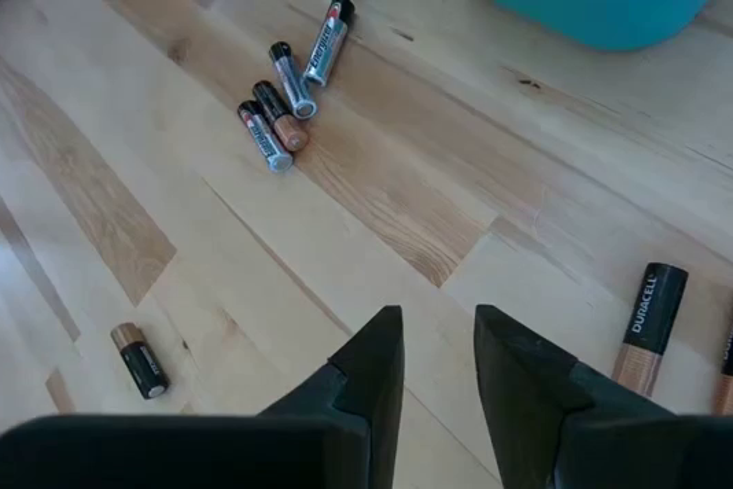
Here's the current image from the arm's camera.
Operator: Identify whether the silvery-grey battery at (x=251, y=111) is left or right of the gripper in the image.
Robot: left
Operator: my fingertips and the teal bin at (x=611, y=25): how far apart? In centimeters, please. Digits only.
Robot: 15.1
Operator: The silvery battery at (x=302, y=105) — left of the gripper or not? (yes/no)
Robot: yes
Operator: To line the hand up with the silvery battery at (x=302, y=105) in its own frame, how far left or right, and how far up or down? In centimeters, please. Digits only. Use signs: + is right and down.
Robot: (-6.0, -4.6)
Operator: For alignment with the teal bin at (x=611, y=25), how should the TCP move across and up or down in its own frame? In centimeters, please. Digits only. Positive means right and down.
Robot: (7.8, -7.9)
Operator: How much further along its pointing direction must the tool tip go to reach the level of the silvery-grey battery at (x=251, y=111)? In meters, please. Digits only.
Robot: 0.173
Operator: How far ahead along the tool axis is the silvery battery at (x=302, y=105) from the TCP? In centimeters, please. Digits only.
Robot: 16.1
